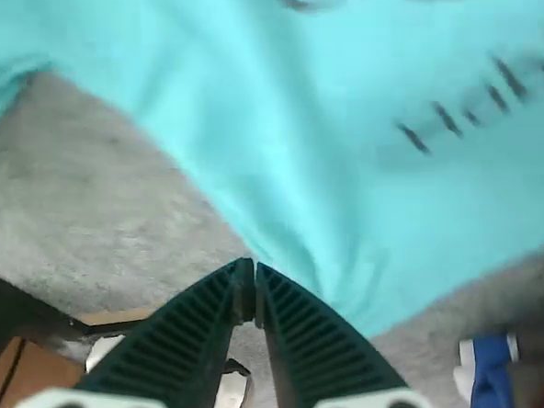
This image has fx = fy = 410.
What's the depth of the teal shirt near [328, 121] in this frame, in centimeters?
About 16.1 cm.
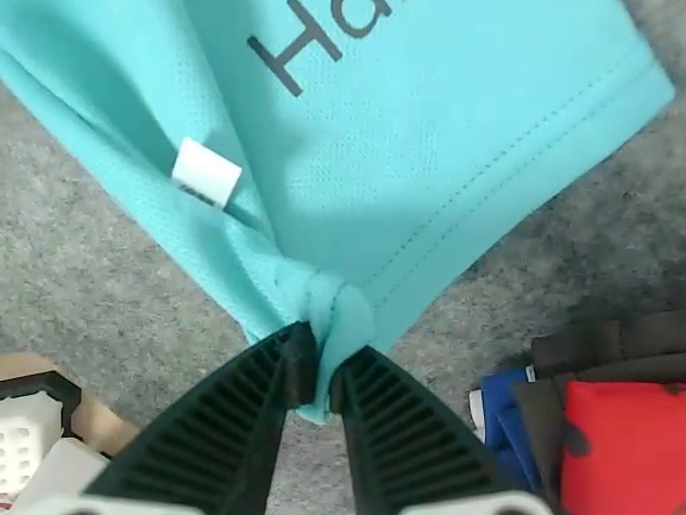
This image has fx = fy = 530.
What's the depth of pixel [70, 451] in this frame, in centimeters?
About 21.5 cm.
